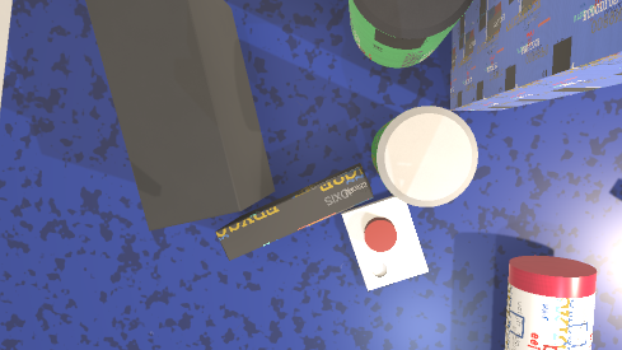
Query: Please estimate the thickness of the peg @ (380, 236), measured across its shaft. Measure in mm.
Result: roughly 26 mm
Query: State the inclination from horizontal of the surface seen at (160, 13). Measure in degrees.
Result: roughly 0 deg
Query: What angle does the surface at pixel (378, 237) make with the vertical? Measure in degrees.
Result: roughly 90 deg
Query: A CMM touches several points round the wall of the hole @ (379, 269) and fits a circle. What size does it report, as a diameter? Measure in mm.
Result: roughly 13 mm
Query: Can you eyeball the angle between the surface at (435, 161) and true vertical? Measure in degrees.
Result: roughly 90 deg
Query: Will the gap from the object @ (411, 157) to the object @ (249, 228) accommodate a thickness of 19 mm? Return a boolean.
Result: false
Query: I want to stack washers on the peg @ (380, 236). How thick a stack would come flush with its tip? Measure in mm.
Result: roughly 15 mm
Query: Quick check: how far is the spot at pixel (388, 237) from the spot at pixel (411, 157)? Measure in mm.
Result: roughly 128 mm
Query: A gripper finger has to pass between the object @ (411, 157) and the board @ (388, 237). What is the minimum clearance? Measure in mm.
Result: roughly 7 mm
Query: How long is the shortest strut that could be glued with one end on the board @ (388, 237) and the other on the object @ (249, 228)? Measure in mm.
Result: roughly 9 mm
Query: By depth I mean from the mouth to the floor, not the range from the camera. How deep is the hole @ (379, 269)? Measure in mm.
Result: roughly 4 mm
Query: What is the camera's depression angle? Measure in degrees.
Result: roughly 82 deg
